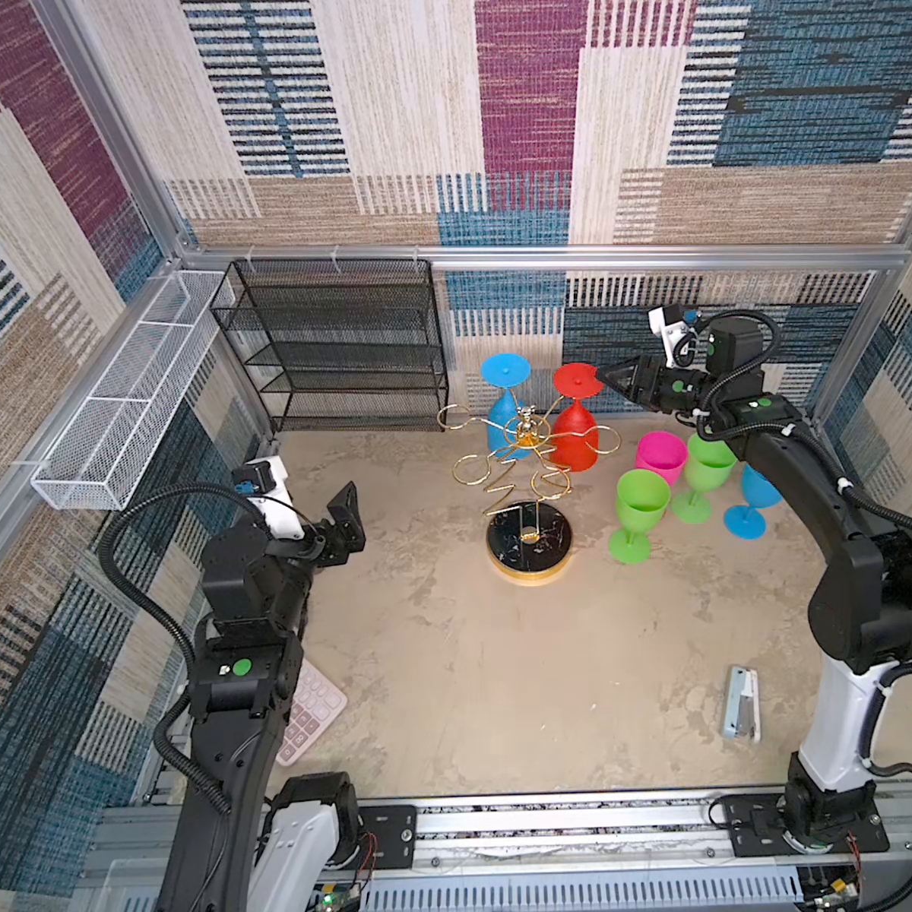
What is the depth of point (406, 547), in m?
1.033
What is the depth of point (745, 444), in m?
0.672
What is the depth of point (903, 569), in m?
0.555
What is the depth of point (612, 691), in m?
0.876
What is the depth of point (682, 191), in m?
0.897
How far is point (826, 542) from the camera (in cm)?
56.6
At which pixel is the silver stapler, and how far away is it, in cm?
(743, 688), 84.6 cm
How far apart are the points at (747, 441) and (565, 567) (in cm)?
43.1
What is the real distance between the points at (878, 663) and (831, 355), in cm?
77.8
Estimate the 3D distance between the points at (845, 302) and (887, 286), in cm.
7.5
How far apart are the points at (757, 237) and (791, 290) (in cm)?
14.2
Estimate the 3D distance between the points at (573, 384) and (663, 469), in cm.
20.9
